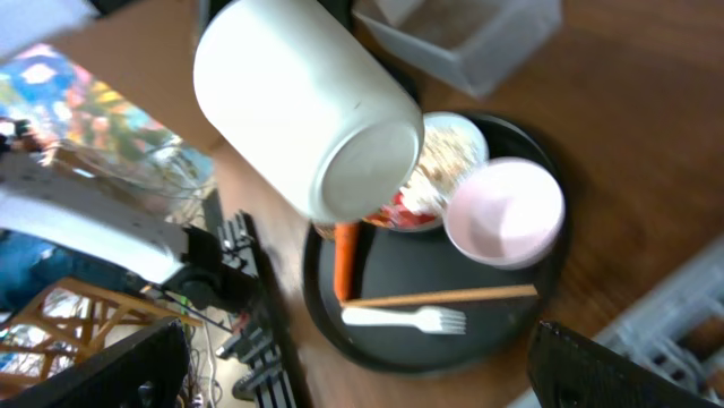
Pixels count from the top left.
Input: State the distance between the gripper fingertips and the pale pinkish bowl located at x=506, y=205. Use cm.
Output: 37.9
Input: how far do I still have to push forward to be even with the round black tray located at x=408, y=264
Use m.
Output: 0.321
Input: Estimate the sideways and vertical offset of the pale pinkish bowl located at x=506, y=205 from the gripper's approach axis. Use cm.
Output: right: 17.1; down: 11.0
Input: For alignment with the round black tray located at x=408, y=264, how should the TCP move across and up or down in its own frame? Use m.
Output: right: 0.061; down: 0.194
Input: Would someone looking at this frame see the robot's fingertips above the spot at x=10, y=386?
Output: yes
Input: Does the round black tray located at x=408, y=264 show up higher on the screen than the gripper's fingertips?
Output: yes
